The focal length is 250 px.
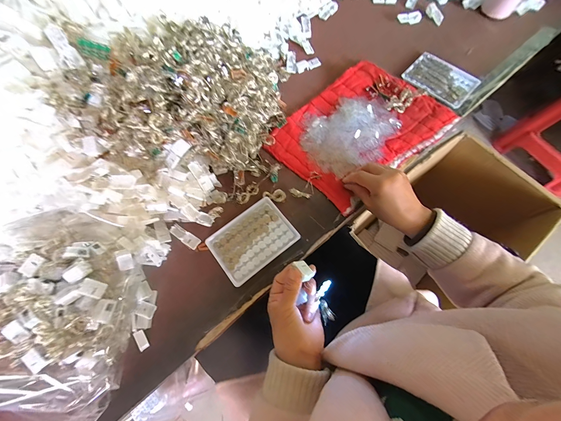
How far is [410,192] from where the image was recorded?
1.234ft

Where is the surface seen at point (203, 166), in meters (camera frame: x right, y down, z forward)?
(-0.132, -0.076, 0.427)

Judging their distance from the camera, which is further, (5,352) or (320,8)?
(320,8)

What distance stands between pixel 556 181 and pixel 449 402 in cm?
147.6

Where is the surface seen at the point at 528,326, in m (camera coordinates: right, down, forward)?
(0.215, 0.100, 0.216)

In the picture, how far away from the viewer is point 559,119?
3.646 ft

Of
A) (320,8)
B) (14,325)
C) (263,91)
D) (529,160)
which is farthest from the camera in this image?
(529,160)

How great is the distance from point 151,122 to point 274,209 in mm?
222

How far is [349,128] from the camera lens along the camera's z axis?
46.7 cm

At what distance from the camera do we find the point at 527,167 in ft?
4.170

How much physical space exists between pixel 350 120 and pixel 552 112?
1244mm

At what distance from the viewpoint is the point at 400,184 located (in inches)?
14.33

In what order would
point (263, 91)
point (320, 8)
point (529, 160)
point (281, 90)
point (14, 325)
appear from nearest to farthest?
point (14, 325), point (263, 91), point (281, 90), point (320, 8), point (529, 160)

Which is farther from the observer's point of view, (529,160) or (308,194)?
(529,160)

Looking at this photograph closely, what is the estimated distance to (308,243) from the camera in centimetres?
41.4

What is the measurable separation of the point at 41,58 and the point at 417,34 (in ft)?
2.403

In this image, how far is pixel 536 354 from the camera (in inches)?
7.94

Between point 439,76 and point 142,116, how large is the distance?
0.578 meters

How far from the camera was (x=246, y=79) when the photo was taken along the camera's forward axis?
400mm

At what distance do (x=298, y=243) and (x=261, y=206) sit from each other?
8.8 centimetres

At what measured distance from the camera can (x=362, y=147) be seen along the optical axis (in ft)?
1.519

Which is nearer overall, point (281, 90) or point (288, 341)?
point (288, 341)

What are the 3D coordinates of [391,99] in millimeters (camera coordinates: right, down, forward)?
(219, -218, 491)
